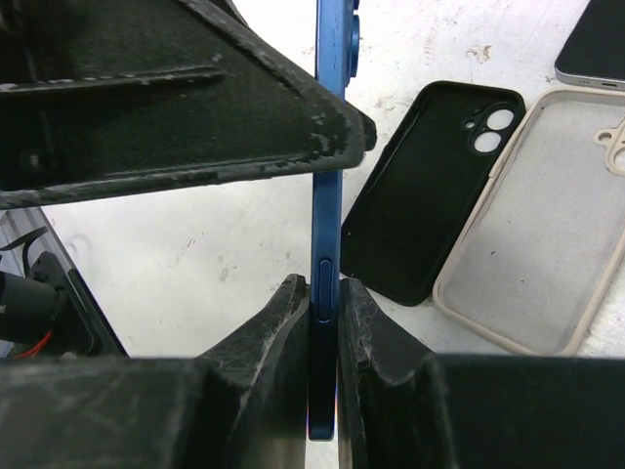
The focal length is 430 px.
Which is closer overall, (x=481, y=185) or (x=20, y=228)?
(x=481, y=185)

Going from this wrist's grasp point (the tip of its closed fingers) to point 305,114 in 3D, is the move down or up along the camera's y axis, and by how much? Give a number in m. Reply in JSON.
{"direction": "up", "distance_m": 0.044}

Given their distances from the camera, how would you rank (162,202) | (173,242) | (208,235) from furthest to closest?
1. (162,202)
2. (173,242)
3. (208,235)

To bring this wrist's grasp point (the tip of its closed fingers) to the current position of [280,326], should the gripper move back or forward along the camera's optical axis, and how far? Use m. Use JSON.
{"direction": "back", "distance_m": 0.054}

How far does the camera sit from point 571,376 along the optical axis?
0.03 metres

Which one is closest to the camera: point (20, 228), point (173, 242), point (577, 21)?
point (577, 21)

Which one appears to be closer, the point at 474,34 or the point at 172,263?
the point at 474,34

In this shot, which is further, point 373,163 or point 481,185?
point 373,163

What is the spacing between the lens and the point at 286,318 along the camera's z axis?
10.2 cm

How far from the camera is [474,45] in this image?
303 millimetres

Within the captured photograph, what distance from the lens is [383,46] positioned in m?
0.35

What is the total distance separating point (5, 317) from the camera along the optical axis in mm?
403

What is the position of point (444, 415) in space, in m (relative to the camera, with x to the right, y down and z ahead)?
(0.010, 0.013, 0.031)

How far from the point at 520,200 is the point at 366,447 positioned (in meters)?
0.21

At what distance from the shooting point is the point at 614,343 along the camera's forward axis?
18.8 centimetres

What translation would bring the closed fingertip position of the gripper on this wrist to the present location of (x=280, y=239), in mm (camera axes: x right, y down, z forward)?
(-28, -14, 180)

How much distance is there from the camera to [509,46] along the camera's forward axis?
28.6cm

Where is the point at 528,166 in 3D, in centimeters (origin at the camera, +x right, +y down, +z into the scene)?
(12.6, -4.0, 24.0)

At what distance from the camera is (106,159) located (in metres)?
0.10

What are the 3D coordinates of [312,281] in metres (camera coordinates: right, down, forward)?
(0.000, 0.012, 0.112)

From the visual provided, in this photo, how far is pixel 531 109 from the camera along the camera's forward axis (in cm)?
24.6

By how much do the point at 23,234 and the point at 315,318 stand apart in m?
0.62

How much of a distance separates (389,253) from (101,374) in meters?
0.24

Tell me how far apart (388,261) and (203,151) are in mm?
188

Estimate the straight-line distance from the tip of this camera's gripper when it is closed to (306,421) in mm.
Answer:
48

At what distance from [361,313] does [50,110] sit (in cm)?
8.5
